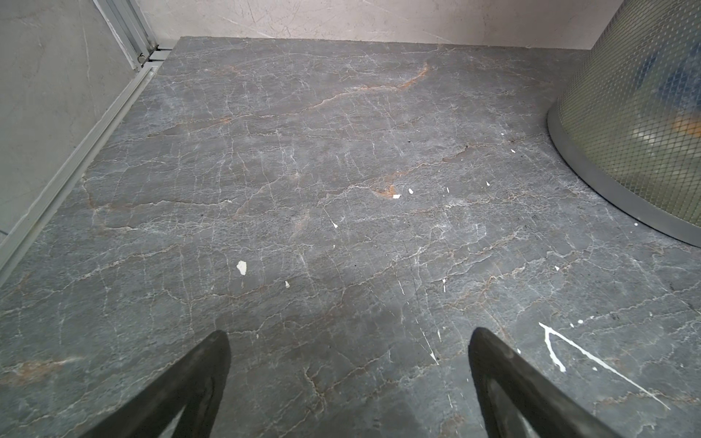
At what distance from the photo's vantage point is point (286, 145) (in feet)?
0.78

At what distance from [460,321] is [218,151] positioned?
9.33 inches

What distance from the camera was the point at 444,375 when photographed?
0.14 m

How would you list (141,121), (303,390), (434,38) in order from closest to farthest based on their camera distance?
(303,390)
(141,121)
(434,38)

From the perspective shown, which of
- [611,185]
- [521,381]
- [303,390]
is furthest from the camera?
[611,185]

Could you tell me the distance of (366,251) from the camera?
0.593ft

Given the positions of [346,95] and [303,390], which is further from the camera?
[346,95]

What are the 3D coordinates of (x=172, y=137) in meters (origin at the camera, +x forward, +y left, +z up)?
(0.236, 0.172, 0.063)

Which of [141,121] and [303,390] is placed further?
[141,121]

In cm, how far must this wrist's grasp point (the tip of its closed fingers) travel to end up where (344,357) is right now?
5.9

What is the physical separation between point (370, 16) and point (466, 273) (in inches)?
14.29

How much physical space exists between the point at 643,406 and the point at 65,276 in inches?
14.03

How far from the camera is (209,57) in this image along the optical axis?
318 millimetres

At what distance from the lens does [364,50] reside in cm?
34.6

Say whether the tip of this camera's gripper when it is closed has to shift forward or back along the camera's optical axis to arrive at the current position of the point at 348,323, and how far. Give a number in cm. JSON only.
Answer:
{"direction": "forward", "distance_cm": 5.9}

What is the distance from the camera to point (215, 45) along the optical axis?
336 millimetres

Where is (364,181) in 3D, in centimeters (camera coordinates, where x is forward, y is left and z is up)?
(21.7, -1.2, 2.1)

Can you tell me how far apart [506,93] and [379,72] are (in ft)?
0.52

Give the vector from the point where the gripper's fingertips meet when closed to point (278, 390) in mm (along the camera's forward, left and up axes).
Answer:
(40, 39, -43)

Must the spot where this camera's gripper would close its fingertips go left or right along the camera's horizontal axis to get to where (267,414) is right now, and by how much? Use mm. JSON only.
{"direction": "left", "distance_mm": 43}

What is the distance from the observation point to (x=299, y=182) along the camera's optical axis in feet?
0.70

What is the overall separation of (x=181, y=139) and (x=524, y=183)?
12.74 inches

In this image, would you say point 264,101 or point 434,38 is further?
point 434,38

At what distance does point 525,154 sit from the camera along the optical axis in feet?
0.81

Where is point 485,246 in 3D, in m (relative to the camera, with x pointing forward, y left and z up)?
(0.188, -0.103, -0.028)

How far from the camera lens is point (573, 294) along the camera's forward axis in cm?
17.0

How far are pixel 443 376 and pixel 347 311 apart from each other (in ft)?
0.21
